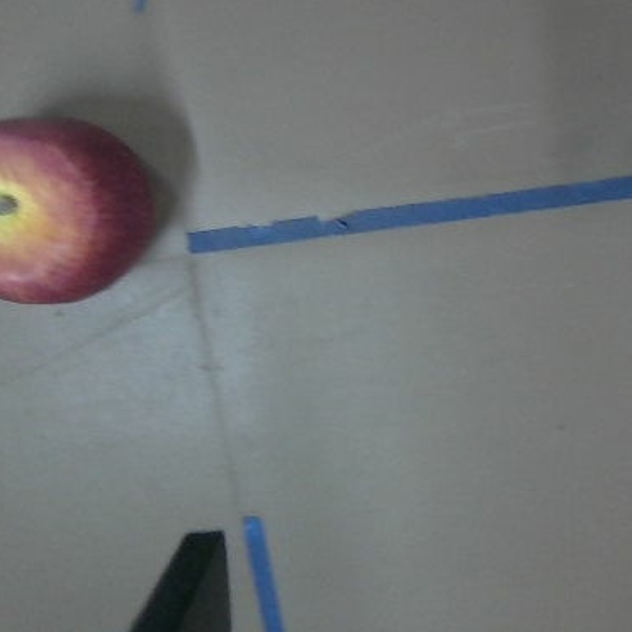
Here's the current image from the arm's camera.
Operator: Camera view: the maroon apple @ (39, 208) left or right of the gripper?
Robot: left
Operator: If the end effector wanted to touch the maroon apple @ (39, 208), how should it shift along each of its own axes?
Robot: left: 5.7 in; up: 2.4 in; forward: 5.3 in
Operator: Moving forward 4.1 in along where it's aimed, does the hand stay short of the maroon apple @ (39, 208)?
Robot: yes
